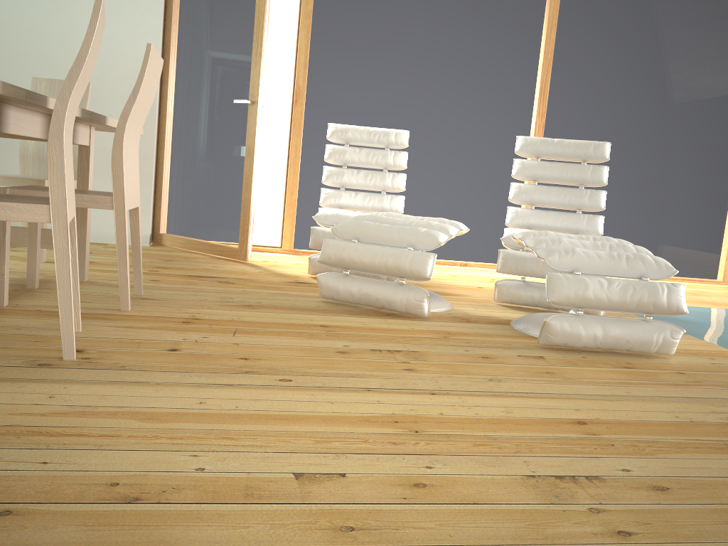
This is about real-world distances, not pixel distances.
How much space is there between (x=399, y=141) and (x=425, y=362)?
249cm

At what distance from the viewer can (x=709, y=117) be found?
17.1ft

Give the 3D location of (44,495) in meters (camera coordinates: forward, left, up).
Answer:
(1.07, 0.54, -0.41)

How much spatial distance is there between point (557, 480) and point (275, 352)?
1029 millimetres

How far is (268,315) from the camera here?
102 inches

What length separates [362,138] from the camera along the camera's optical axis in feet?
14.2

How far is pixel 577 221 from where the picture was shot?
3741 millimetres

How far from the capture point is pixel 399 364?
2.07 metres

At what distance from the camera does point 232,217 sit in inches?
160

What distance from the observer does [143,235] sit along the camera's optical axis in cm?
439

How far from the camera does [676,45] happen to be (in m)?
5.08

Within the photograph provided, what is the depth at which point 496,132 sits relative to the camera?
4.90 meters

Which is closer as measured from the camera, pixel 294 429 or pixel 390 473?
pixel 390 473

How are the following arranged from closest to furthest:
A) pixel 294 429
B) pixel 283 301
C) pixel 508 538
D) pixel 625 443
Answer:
pixel 508 538 < pixel 294 429 < pixel 625 443 < pixel 283 301

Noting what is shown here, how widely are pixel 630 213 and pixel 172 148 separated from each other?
11.9ft

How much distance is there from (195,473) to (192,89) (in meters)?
3.50

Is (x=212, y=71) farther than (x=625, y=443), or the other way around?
(x=212, y=71)

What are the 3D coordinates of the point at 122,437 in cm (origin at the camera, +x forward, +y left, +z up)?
(132, 51, -39)

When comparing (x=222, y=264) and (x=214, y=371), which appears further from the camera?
(x=222, y=264)

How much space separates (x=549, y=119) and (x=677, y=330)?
2862 millimetres

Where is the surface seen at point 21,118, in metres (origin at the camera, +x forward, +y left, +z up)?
(2.11, 1.14, 0.45)

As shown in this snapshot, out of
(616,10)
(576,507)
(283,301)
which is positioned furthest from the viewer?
(616,10)

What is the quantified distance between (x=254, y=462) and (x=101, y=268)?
94.9 inches
